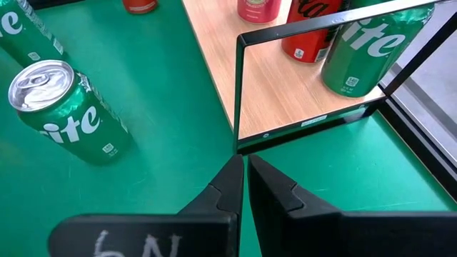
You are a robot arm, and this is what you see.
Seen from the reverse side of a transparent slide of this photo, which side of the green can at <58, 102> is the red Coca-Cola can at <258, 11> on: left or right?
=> left
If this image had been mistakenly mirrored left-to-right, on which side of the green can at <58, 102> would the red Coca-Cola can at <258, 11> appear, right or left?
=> left
